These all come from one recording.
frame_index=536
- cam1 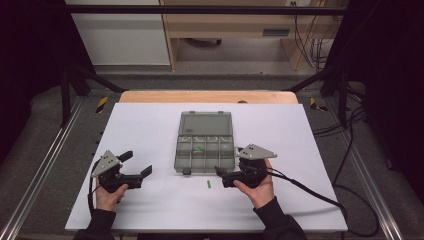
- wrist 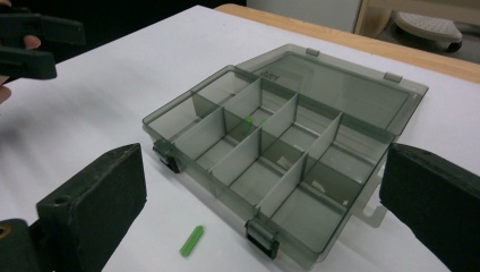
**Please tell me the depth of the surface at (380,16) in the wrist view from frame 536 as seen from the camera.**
153.1 cm.

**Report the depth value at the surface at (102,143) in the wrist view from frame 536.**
28.2 cm.

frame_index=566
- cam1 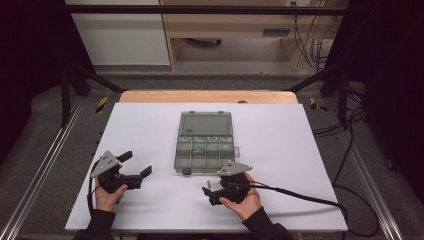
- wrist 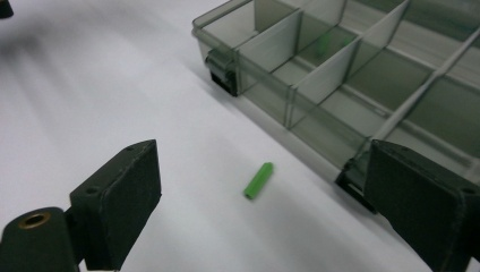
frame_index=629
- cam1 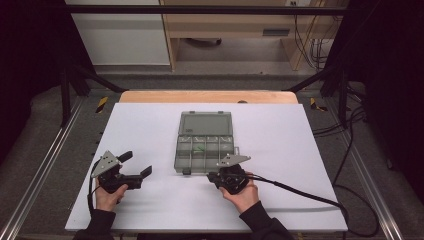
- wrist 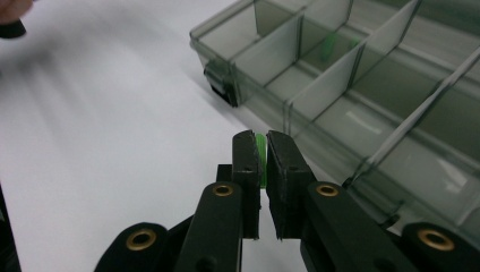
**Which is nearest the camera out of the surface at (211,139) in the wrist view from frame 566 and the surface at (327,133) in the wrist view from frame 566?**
The surface at (327,133) in the wrist view from frame 566.

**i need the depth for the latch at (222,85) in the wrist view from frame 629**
16.4 cm.

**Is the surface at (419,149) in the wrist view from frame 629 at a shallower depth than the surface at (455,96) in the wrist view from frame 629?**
No.

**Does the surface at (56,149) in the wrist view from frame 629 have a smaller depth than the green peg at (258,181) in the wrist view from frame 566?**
No.

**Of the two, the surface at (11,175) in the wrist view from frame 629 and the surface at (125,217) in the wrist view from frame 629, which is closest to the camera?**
The surface at (125,217) in the wrist view from frame 629.

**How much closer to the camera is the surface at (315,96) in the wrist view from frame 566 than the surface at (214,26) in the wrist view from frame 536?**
32.0 cm.

